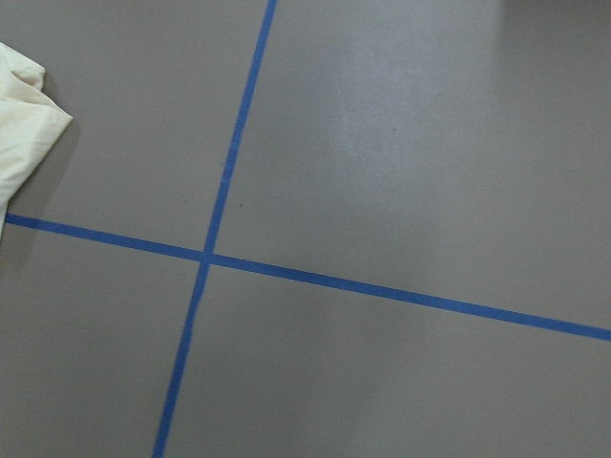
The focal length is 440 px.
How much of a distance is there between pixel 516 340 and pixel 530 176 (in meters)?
0.160

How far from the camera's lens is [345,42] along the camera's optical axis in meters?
0.472

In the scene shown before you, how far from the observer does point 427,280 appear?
414mm

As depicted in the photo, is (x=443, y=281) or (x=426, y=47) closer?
(x=443, y=281)

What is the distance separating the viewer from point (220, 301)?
1.352 feet

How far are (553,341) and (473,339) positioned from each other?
0.239 ft

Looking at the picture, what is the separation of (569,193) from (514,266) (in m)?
0.095

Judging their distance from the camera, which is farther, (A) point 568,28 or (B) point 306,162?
(A) point 568,28

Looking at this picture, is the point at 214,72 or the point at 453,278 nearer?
the point at 453,278

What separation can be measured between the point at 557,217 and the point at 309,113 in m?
0.263

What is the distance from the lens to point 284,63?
1.533ft

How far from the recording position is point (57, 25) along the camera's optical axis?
482mm

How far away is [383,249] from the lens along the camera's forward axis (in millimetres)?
421

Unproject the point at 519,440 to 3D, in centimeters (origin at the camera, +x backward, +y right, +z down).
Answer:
(-38.3, 18.5, 18.5)

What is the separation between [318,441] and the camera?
38.4 cm

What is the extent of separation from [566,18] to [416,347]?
38.8 centimetres

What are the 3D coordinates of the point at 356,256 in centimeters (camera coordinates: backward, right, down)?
(-42.0, 4.7, 2.7)

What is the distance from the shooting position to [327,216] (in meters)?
0.429

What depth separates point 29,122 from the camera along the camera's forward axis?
0.452m

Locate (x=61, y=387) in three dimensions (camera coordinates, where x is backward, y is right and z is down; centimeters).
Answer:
(-39.7, -22.1, 14.5)

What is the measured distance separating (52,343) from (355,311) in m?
0.280
